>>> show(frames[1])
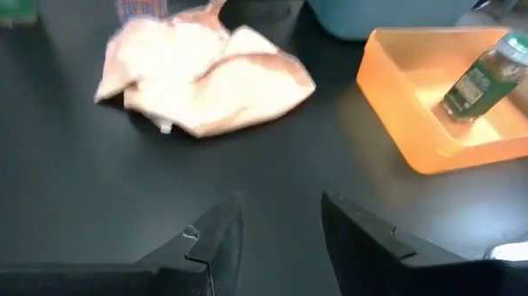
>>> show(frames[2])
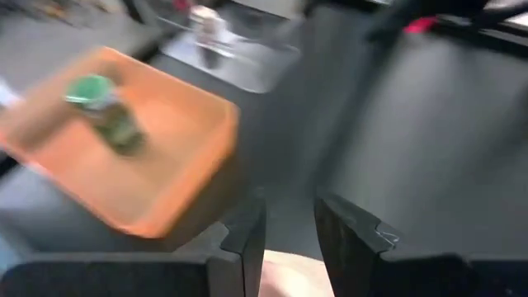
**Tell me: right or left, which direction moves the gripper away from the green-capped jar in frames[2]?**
right

